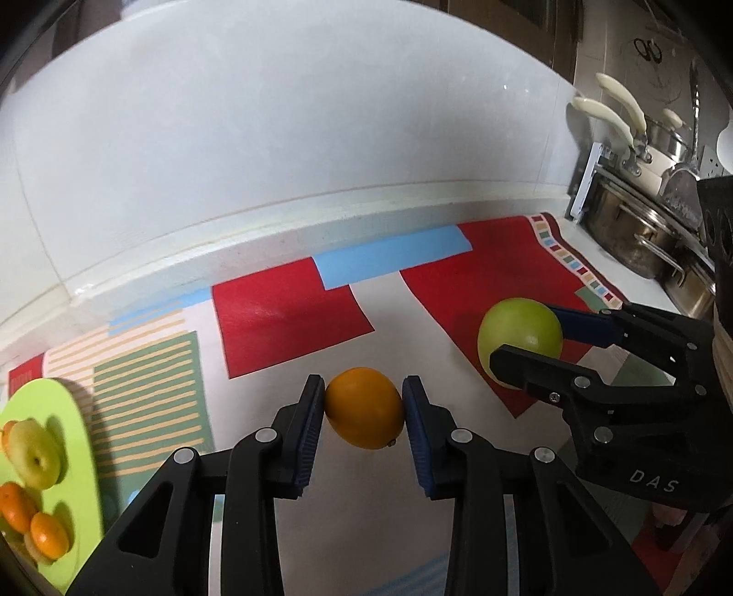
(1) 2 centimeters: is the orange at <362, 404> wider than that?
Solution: Yes.
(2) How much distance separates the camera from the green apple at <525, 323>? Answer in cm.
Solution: 12.3 centimeters.
